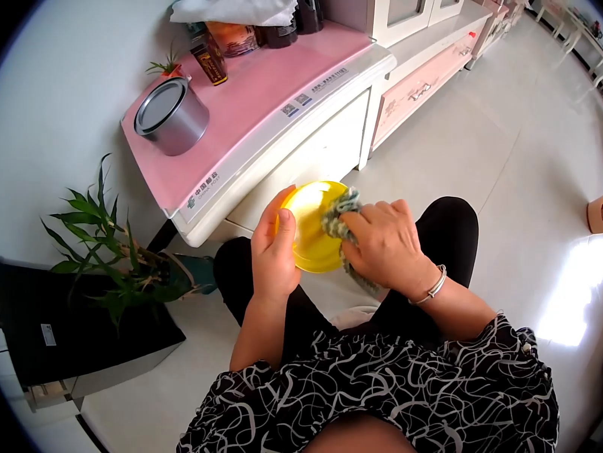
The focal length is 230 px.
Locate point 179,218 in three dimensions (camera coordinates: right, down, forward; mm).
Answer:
(-165, -11, 280)

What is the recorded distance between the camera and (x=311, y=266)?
0.301 metres

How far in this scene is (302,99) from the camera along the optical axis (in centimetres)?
28.4

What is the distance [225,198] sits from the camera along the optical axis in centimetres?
28.2

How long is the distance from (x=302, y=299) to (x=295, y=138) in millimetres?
295

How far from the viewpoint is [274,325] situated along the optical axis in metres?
0.278

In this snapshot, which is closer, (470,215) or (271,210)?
(271,210)

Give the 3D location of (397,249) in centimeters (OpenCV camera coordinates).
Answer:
(10.2, 2.5, 23.2)

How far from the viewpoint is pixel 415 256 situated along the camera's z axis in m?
0.230

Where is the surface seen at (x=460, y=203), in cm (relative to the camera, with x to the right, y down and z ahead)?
(26.7, -4.0, 32.4)

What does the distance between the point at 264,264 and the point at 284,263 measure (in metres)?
0.022

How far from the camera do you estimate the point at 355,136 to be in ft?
1.649

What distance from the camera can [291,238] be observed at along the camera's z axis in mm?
248

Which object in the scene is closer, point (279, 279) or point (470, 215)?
point (279, 279)

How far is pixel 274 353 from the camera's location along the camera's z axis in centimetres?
29.4

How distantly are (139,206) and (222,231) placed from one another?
0.538 meters

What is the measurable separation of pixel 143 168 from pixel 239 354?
32.3 cm

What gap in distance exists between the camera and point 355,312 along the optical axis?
1.732 feet

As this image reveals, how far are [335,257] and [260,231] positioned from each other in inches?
4.34

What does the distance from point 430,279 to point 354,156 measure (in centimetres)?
48.2
